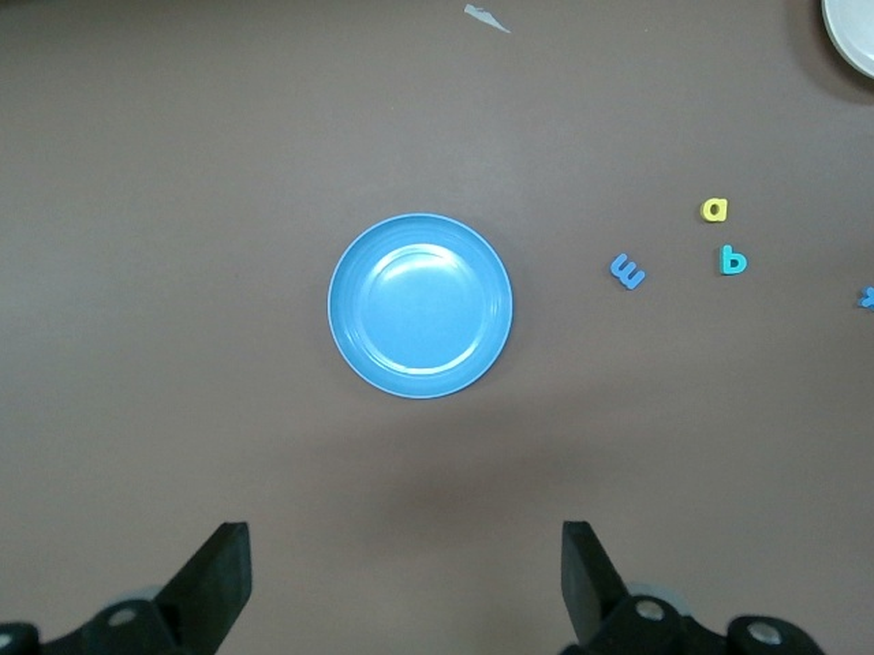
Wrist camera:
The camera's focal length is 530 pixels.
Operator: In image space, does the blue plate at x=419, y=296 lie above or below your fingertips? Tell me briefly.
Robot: In the 2D image, the blue plate at x=419, y=296 is above the fingertips.
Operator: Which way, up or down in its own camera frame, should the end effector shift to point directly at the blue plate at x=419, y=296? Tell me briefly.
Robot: Up, as the camera sees it.
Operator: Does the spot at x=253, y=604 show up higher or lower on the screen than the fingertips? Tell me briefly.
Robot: The spot at x=253, y=604 is lower in the picture.
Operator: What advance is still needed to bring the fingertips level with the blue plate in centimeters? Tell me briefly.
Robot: Roughly 42.5 cm ahead of the tips.
